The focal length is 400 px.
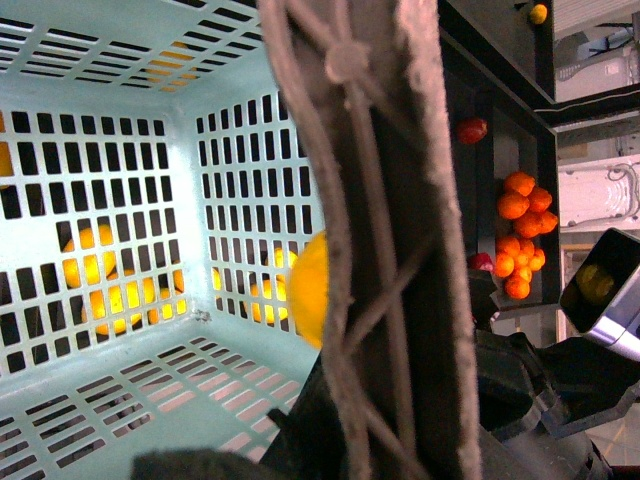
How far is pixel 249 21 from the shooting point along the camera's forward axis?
0.213 m

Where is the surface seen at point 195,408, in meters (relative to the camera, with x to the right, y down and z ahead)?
(-0.080, 0.105, 0.255)

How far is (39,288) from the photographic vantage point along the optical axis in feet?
0.862

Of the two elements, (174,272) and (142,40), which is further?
(174,272)

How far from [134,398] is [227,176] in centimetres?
17.6

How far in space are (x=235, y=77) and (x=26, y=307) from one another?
210 mm

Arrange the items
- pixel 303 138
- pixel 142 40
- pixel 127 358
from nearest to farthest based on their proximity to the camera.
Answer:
pixel 303 138 < pixel 142 40 < pixel 127 358

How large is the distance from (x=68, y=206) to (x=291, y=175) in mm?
155

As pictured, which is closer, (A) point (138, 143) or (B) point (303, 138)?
(B) point (303, 138)

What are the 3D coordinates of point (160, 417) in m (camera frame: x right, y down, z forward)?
(-0.099, 0.107, 0.247)

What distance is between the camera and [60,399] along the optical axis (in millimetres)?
273

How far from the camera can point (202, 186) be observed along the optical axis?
1.094 feet

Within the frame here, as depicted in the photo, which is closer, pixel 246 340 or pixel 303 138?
pixel 303 138

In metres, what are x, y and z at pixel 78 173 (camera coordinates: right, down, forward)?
(-0.169, -0.050, 0.278)

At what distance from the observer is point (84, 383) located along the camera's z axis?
0.290 metres

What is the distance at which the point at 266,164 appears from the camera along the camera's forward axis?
0.295 m

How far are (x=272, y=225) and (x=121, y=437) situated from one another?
16.9cm

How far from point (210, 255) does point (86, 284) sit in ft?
0.328

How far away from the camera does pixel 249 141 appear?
298 millimetres

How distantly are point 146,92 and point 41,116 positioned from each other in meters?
0.072

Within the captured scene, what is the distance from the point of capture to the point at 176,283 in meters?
0.345

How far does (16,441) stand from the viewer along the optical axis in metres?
0.229

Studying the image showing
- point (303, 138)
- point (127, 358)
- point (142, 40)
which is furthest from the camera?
point (127, 358)
